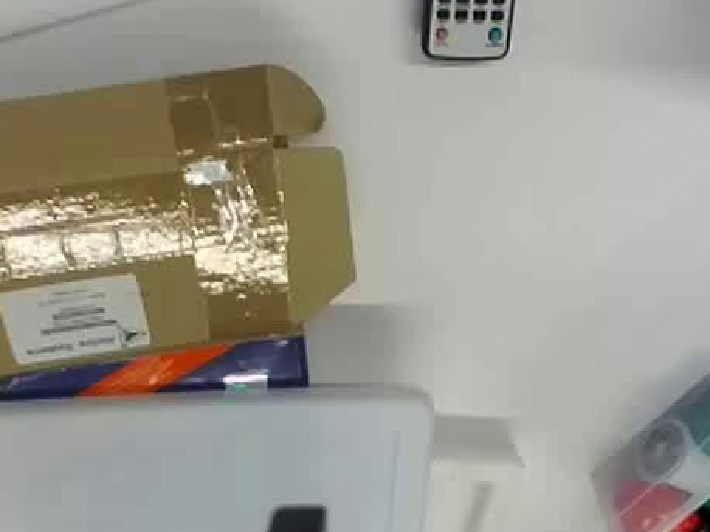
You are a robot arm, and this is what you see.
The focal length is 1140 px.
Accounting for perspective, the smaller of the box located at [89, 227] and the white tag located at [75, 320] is the white tag.
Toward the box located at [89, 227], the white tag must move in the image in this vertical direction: up.
